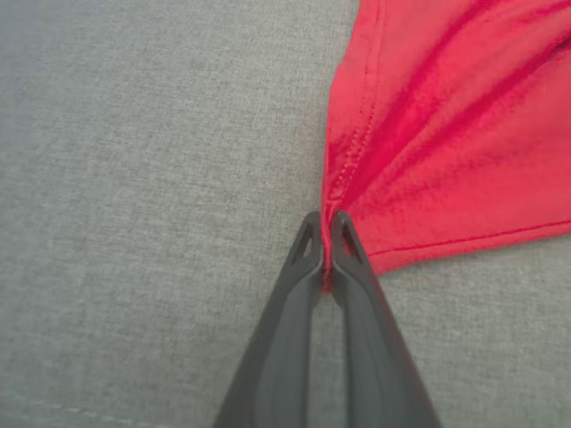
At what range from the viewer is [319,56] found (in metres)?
0.149

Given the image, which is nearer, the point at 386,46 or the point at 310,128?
the point at 310,128

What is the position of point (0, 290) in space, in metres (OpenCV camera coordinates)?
(-0.100, 0.027, 0.108)

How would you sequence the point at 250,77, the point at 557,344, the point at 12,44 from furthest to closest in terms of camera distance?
1. the point at 12,44
2. the point at 250,77
3. the point at 557,344

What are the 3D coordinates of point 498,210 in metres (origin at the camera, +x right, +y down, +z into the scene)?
(0.090, -0.001, 0.112)

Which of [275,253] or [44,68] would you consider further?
[44,68]

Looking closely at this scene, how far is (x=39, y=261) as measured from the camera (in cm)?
11.1

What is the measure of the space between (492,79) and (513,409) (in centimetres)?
14.4

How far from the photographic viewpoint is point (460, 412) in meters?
0.089

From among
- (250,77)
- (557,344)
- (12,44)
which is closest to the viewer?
(557,344)

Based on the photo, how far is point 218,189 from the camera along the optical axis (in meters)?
0.118

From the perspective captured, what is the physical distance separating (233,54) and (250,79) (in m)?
0.022

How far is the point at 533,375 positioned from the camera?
0.292 ft

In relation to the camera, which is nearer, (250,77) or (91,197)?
(91,197)

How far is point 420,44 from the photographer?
0.478 feet

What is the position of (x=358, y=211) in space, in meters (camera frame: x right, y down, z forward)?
(0.030, -0.001, 0.115)

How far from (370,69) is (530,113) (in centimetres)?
8.2

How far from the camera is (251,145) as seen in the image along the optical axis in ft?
0.412

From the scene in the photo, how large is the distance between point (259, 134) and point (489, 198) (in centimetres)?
10.4

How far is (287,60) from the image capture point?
0.148 m

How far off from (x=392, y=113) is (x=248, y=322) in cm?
10.9

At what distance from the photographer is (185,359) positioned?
0.099 metres

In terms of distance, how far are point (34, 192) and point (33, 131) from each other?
3.3cm
